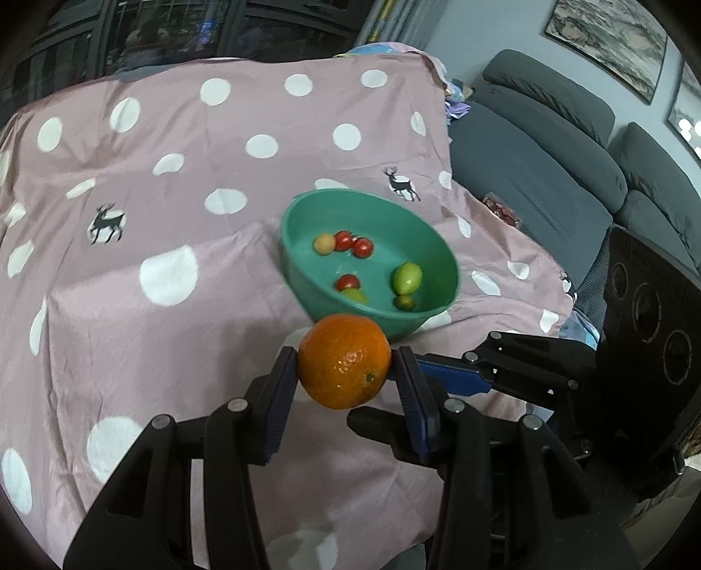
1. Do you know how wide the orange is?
approx. 3.9 cm
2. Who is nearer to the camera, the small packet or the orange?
the orange
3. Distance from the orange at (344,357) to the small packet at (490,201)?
approx. 69.9 cm
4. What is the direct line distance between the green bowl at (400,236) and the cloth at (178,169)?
approx. 41.8 cm
